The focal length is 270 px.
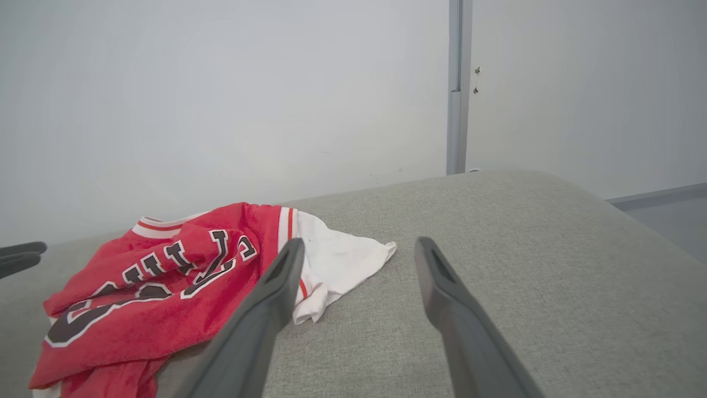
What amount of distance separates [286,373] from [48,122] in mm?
632

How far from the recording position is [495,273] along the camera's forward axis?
23.1 centimetres

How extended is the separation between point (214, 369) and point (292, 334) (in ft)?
0.547

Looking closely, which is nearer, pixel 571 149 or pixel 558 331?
pixel 558 331

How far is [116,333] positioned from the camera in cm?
16.9

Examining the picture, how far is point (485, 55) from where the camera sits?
20.97 inches

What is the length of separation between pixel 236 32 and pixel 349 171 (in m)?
0.312

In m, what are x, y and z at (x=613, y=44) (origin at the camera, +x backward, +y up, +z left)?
(-0.539, 0.319, -0.547)

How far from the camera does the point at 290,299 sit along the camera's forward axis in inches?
3.45

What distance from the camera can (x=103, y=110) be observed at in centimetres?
47.1

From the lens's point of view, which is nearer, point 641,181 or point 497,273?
point 497,273

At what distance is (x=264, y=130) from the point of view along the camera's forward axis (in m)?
0.519

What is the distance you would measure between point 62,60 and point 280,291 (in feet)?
2.056

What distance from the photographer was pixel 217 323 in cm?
18.6

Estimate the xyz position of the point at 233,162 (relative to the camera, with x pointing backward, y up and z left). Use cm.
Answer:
(-54.1, 7.0, 23.3)

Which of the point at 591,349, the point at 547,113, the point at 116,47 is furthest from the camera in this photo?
the point at 547,113

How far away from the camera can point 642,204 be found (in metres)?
0.728

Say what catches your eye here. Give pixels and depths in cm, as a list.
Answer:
- pale wall (221, 83): 47.3 cm
